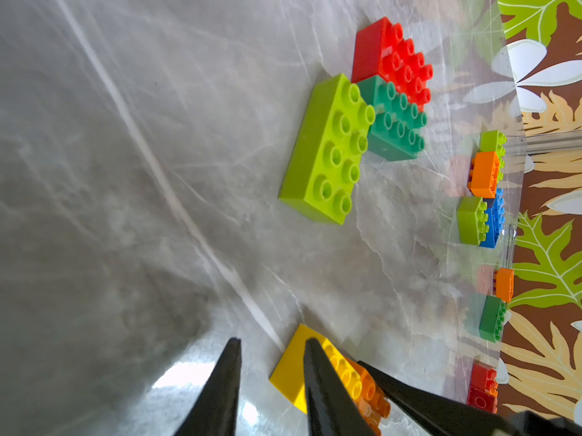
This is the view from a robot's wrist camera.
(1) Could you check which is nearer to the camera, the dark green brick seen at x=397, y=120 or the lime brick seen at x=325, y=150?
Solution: the lime brick
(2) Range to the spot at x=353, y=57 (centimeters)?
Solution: 15.9cm
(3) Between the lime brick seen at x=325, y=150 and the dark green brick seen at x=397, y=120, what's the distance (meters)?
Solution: 0.068m
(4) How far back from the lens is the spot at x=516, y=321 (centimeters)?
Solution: 63.8cm
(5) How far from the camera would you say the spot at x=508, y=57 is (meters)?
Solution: 0.458m
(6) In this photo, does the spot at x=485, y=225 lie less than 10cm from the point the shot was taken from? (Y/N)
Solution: N
